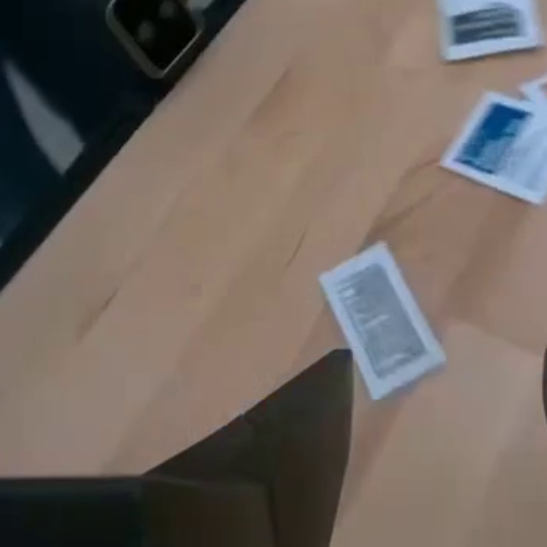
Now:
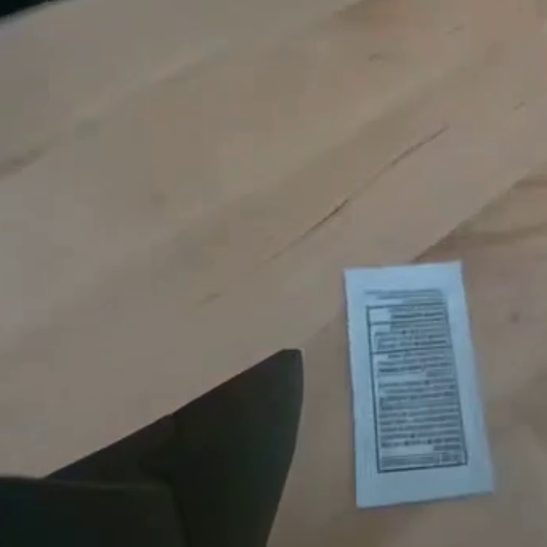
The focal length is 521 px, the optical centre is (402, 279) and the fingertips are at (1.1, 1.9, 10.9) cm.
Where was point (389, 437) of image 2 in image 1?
[378, 357]
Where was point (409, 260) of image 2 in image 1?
[353, 253]
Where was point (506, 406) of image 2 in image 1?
[438, 312]
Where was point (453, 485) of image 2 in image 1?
[421, 366]
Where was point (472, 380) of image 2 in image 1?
[414, 306]
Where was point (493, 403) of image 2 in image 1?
[431, 313]
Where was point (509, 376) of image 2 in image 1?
[435, 293]
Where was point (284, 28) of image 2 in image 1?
[222, 143]
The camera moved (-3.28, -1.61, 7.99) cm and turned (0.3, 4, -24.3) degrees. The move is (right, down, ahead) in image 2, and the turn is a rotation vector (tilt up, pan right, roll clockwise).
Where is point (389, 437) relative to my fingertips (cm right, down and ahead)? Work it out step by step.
Match in image 1: (378, 357)
Lens distortion: small
Without the rotation = (378, 357) rotated by (-0.3, -4, 24.3) degrees = (312, 336)
Disparity in y = 336 − 437 = -101 px
Pixels from centre = 336 − 279 = 57 px
Depth = (focal length × move down − pixels from centre × move ahead) / disparity = (521 × (-1.61) − 57 × 7.99) / (-101) = (-838.81 − 455.43) / (-101) = -1294.24 / (-101) = 12.8 cm
Right of the camera = (x − centre x) × depth / focal length = (389 − 402) × 12.8 / 521 = -0.3 cm
Down from the camera = (y − centre y) × depth / focal length = (437 − 279) × 12.8 / 521 = 3.9 cm
From the fingertips = (right, down, depth) − fingertips = (-0.3, 3.9, 12.8) − (1.1, 1.9, 10.9) = (-1.4, 2.0, 1.9) cm
Would closing now pinch that exact spot? no
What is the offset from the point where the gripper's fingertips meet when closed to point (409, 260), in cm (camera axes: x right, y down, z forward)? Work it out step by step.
Match in image 1: (353, 253)
Lens distortion: small
Without the rotation = (353, 253) rotated by (-0.3, -4, 24.3) degrees = (332, 230)
Disparity in x = 332 − 409 = -77 px
Pixels from centre = 332 − 402 = -70 px
Depth = (focal length × move right − pixels from centre × move ahead) / disparity = (521 × (-3.28) − (-70) × 7.99) / (-77) = (-1708.88 − (-559.3)) / (-77) = -1149.58 / (-77) = 14.9 cm
Right of the camera = (x − centre x) × depth / focal length = (409 − 402) × 14.9 / 521 = 0.2 cm
Down from the camera = (y − centre y) × depth / focal length = (260 − 279) × 14.9 / 521 = -0.5 cm
From the fingertips = (right, down, depth) − fingertips = (0.2, -0.5, 14.9) − (1.1, 1.9, 10.9) = (-0.9, -2.4, 4.0) cm
Would closing now pinch that exact spot? no
